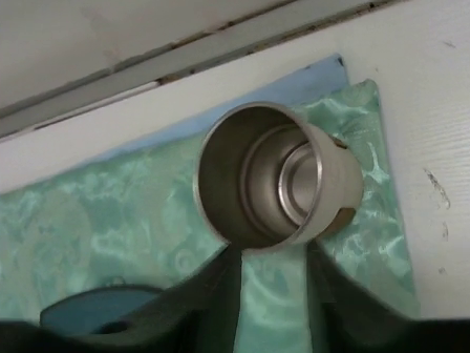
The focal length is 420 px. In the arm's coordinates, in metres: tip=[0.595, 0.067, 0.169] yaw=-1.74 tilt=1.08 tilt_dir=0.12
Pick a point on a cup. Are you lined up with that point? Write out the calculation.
Cup: at (276, 175)
Going straight down, the gripper lands at: (374, 248)
Offset right in the image ≈ -0.058 m
Offset up in the image ≈ 0.048 m
Image right, in the arm's axes = (cos(yaw), sin(yaw)) = (cos(-1.74), sin(-1.74)) = (-0.168, -0.986)
Image up, in the arm's axes = (-sin(yaw), cos(yaw)) = (0.986, -0.168)
Move = offset right × image right + offset up × image up = -0.058 × (-0.168, -0.986) + 0.048 × (0.986, -0.168) = (0.057, 0.049) m
Target = tip + move = (0.595, 0.067) + (0.057, 0.049) = (0.652, 0.116) m
Length of the move = √(0.057² + 0.049²) = 0.075 m
Lined up (within 0.02 m)? 0.075 ≥ 0.02, so no
